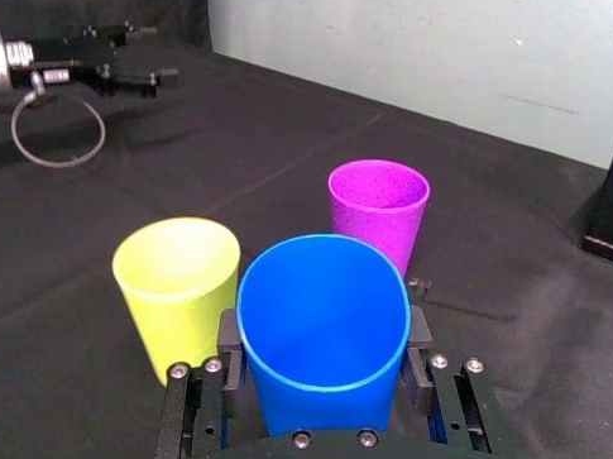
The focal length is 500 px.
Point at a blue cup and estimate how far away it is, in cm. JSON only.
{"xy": [322, 349], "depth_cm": 20.2}
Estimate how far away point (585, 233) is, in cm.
40.4
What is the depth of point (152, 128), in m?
0.592
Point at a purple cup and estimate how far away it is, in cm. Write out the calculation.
Position in the image: (377, 211)
Edge pixels: (330, 198), (419, 225)
Size in pixels = sqrt((419 - 330)^2 + (225 - 198)^2) = 93 px
Actual size: about 5.8 cm
Distance from the camera = focal length * actual size / size in pixels = 500 * 5.8 / 93 = 31.2 cm
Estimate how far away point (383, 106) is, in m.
0.649
